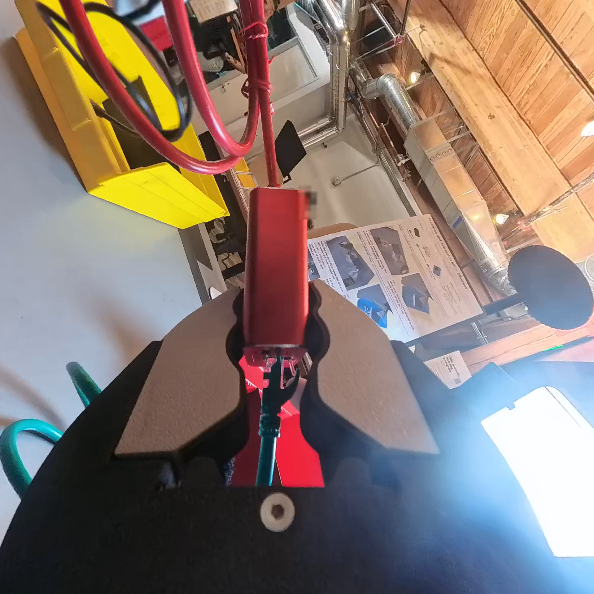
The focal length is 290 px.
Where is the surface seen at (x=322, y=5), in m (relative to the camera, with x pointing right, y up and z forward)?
(0.308, 3.757, 3.952)

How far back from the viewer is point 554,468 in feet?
1.546

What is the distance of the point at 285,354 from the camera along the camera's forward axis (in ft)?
0.354

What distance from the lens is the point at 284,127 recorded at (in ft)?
6.985

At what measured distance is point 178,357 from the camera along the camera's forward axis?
84 millimetres

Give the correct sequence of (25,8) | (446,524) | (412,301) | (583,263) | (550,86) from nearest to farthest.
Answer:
(446,524), (25,8), (412,301), (583,263), (550,86)

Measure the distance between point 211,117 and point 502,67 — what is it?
4.208 meters

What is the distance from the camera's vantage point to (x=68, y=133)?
306mm

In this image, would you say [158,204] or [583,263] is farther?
[583,263]

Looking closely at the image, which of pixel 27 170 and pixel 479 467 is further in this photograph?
pixel 27 170

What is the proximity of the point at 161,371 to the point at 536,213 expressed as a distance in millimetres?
3646

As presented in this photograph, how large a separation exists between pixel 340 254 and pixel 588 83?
3.128 m

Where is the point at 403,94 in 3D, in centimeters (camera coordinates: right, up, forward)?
(123.0, 237.2, 361.5)

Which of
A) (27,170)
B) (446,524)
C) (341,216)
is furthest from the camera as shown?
(341,216)

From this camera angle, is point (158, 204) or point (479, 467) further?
point (158, 204)

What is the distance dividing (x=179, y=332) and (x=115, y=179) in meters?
0.304

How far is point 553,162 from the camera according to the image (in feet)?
9.605

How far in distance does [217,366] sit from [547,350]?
323.5 cm

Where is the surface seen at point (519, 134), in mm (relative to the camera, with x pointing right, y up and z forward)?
(2129, 1563, 3031)

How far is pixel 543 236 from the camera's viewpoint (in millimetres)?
2813

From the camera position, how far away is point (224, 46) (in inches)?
117.11

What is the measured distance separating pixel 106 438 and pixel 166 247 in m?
0.469

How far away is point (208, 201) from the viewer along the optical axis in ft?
1.556
